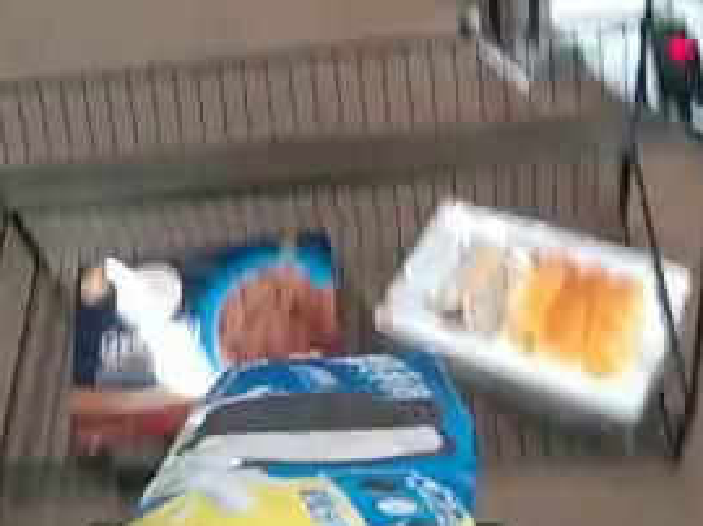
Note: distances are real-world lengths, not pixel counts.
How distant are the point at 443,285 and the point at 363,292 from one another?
0.07 m

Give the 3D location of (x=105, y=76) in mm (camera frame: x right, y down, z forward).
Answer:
(-194, -147, 794)

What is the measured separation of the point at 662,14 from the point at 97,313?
0.48 metres

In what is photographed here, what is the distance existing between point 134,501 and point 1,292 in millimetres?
193

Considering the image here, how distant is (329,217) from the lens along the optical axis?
692 mm

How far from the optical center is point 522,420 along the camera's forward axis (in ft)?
1.88

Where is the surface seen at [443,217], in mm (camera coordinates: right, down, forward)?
(57, -28, 624)

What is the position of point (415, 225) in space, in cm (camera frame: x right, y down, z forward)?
(4.3, -2.5, 67.7)

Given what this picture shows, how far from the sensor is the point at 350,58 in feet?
2.56

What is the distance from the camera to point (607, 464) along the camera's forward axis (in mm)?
564

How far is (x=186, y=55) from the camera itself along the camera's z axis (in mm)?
807

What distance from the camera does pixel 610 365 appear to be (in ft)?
1.78

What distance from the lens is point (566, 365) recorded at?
0.55m

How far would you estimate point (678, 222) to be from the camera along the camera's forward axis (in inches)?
25.69

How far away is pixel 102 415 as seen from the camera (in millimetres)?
557

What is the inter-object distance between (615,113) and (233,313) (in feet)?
1.05
